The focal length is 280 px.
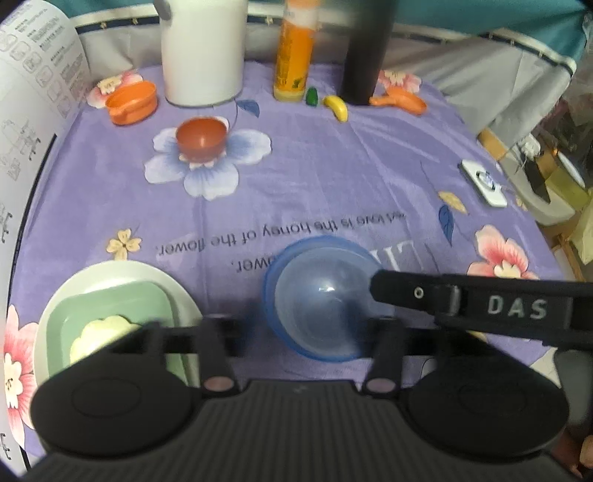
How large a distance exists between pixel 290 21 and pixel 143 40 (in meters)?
0.328

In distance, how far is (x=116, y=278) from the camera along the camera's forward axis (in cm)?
21.4

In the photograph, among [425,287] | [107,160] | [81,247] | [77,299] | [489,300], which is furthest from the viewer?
[107,160]

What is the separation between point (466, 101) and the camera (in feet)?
1.938

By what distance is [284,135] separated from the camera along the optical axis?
0.381 meters

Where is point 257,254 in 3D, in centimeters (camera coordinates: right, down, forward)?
(-4.0, 1.6, 26.7)

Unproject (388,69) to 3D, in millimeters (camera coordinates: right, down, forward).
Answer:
(216, -403, 542)

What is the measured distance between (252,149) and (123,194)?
0.181 meters

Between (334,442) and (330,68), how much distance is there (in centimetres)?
63.6

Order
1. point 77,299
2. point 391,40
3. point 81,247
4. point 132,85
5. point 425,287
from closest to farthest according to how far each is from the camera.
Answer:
point 425,287
point 77,299
point 81,247
point 132,85
point 391,40

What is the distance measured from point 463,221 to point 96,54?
2.540 feet

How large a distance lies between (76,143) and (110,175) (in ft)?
0.426

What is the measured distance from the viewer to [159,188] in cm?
29.8

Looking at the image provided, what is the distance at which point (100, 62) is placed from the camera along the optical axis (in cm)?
39.3

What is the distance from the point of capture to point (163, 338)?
0.082 m

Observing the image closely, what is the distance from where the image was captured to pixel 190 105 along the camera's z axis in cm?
39.8

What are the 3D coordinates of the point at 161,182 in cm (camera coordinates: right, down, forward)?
(-16.7, -6.8, 30.3)

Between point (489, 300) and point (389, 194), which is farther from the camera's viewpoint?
point (389, 194)

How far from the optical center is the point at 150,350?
7.4cm

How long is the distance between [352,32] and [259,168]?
30.4cm

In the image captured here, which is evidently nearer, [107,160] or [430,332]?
[430,332]

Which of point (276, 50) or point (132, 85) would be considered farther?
point (276, 50)

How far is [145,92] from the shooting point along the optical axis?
1.271 ft
